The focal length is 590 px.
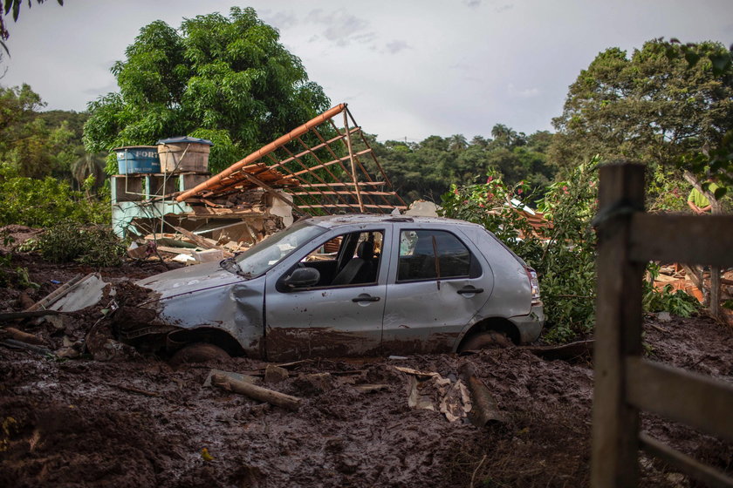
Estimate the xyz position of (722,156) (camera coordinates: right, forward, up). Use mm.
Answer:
(1798, 2973, 443)

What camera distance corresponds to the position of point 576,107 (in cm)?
3709

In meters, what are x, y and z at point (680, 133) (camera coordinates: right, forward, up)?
(16.29, 30.53, 5.73)

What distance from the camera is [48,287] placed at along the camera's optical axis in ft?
28.9

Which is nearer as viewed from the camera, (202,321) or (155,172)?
(202,321)

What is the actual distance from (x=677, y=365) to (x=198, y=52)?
26.5 meters

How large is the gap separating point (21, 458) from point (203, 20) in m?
30.0

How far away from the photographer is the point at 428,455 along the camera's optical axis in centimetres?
386

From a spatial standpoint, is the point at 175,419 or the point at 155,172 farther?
the point at 155,172

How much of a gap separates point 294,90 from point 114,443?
2765 centimetres

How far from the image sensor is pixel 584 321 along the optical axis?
7.43 m

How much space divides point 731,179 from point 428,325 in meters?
3.27

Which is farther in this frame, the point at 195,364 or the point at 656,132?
the point at 656,132

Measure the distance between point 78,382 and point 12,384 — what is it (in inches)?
18.4

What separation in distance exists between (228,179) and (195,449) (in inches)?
469

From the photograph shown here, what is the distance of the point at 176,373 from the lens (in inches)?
199

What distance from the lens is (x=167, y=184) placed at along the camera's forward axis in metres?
17.9

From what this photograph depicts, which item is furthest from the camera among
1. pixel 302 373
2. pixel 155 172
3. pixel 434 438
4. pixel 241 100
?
pixel 241 100

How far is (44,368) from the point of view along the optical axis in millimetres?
4945

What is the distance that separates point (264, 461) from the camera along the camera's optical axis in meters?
3.74

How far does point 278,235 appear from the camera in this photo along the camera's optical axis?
21.4ft

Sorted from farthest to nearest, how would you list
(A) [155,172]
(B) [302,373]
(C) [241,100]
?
(C) [241,100] → (A) [155,172] → (B) [302,373]

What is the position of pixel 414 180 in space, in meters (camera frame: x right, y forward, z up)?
(4.41, 54.47, 5.86)
